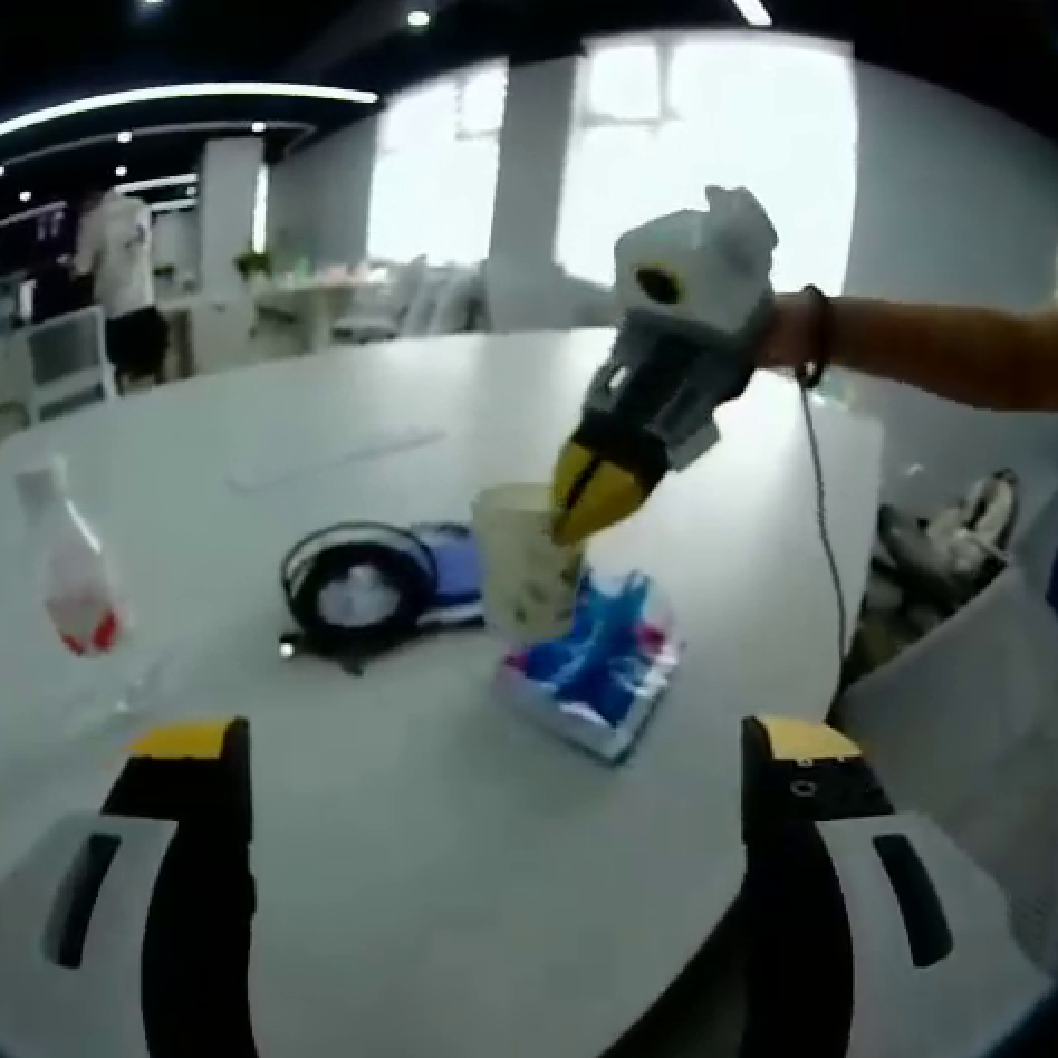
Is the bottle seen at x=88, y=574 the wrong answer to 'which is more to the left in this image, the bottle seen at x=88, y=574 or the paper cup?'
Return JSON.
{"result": "no"}
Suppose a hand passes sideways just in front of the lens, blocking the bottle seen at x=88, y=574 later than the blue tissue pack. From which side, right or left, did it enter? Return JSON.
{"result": "right"}
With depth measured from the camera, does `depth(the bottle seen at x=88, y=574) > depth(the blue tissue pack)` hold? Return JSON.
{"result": "no"}
